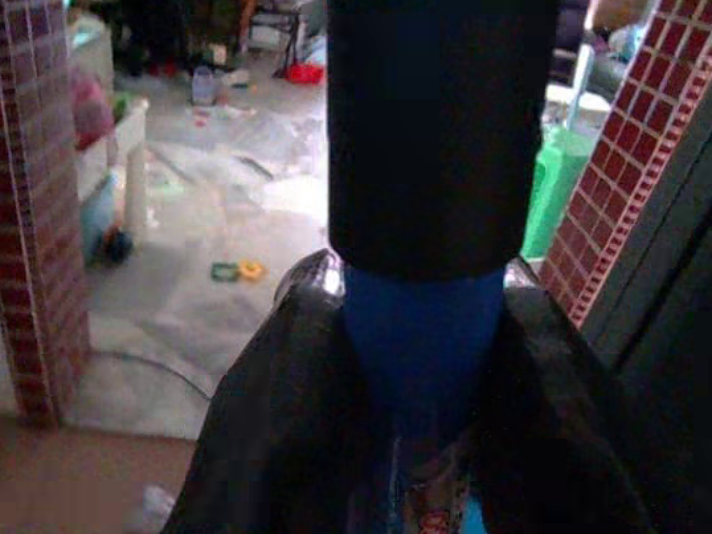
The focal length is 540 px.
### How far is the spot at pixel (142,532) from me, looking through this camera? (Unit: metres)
Depth: 0.856 m.

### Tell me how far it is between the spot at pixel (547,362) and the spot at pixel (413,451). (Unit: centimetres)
Best guess: 2.3 cm.

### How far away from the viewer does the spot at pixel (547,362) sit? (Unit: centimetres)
Depth: 6.3 cm.

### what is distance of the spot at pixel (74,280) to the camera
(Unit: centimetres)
About 95.1 cm from the camera.

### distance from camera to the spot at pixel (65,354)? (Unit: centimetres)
I'd say 95.5 cm.

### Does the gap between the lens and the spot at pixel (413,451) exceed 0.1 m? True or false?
False

